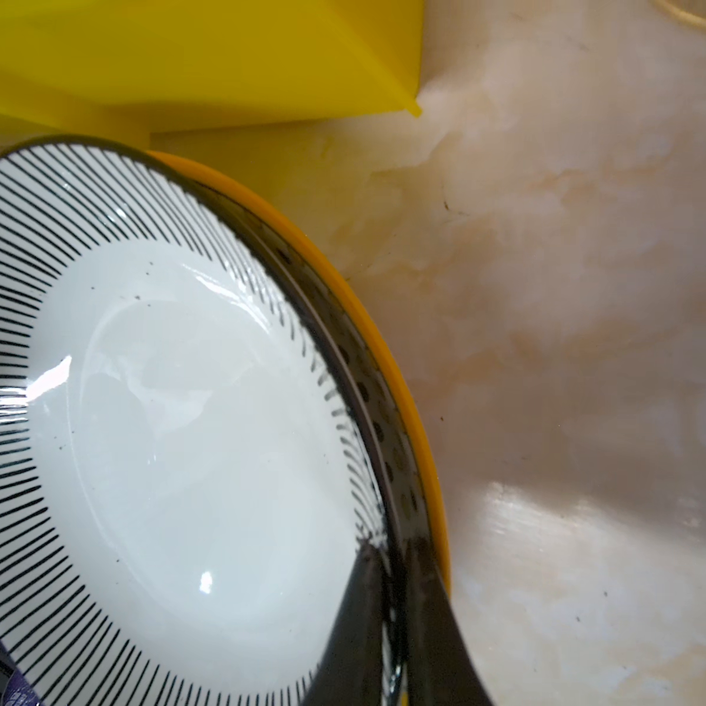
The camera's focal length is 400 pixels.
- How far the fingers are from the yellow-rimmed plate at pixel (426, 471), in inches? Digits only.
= 1.0
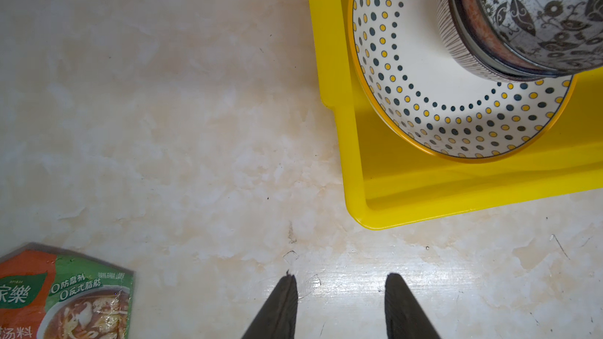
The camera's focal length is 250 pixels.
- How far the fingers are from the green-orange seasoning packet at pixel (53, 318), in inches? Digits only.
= 11.7
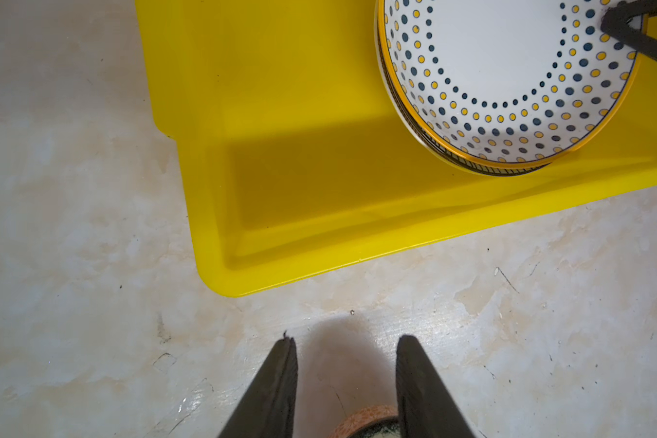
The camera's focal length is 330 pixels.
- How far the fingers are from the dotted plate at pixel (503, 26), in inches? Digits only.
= 10.6
